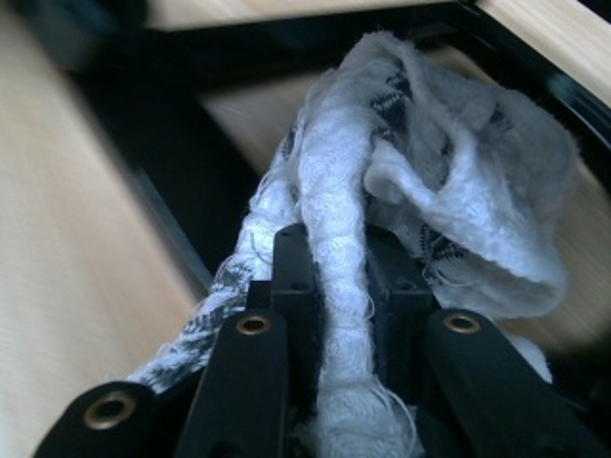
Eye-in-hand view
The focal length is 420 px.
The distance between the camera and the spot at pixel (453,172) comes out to 4 in.
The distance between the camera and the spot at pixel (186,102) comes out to 7 in.
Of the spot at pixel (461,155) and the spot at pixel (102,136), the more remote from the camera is the spot at pixel (102,136).
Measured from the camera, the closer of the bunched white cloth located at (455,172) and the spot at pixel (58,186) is the bunched white cloth located at (455,172).
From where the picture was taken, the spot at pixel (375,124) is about 4 in away.
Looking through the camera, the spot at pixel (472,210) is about 4 in away.
